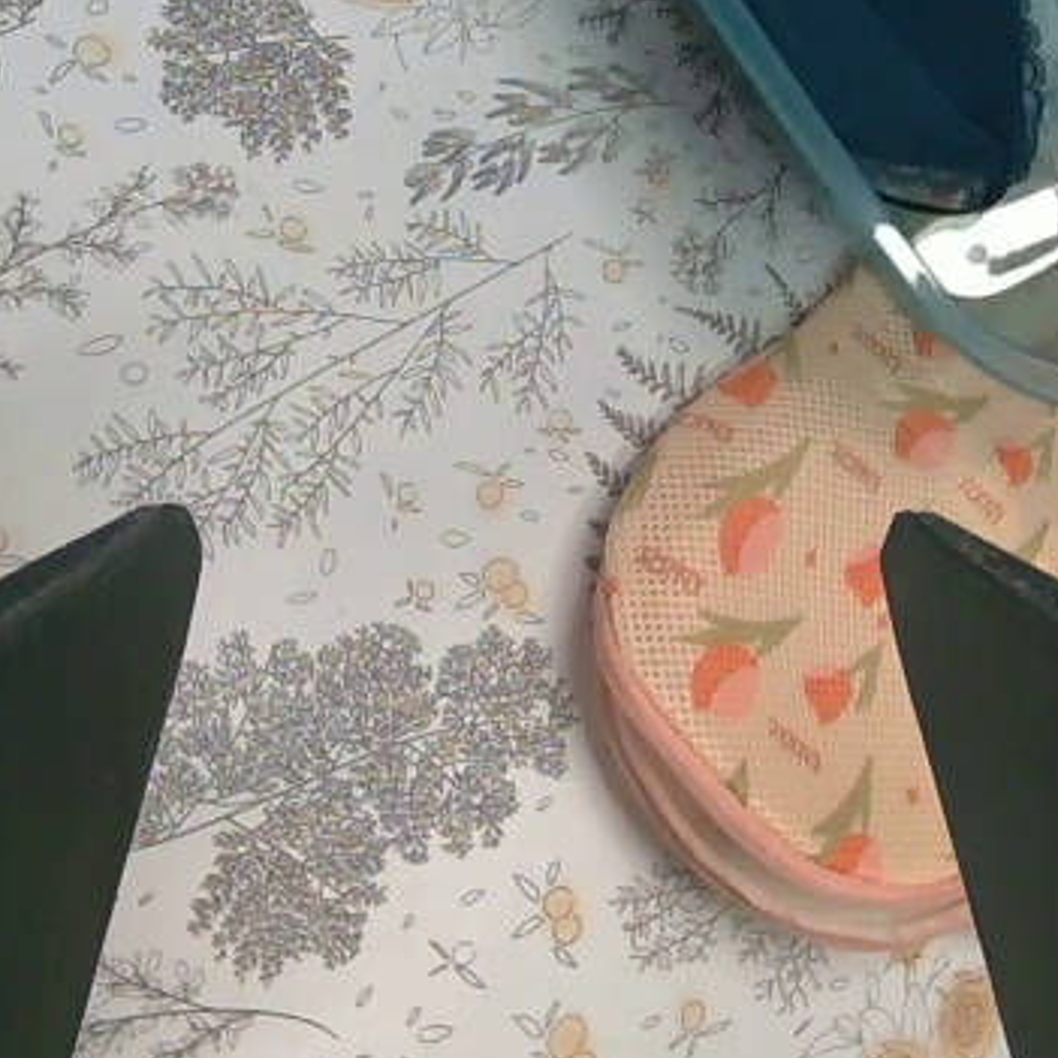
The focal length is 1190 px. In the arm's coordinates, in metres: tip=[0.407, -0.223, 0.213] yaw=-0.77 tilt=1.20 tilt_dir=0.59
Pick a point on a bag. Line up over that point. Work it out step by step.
Bag: pixel (770, 592)
Going straight down, the gripper lands at: (200, 626)
Gap right in the image ≈ 0.164 m
Gap up in the image ≈ 0.016 m
Image right, in the arm's axes = (cos(yaw), sin(yaw)) = (cos(-0.77), sin(-0.77)) = (0.718, -0.696)
Image up, in the arm's axes = (-sin(yaw), cos(yaw)) = (0.696, 0.718)
Move = gap right × image right + gap up × image up = 0.164 × (0.718, -0.696) + 0.016 × (0.696, 0.718) = (0.129, -0.103) m
Target = tip + move = (0.407, -0.223) + (0.129, -0.103) = (0.536, -0.326) m
Distance to move = √(0.129² + (-0.103)²) = 0.165 m
Lined up to begin with (within 0.02 m)? 0.165 ≥ 0.02, so no
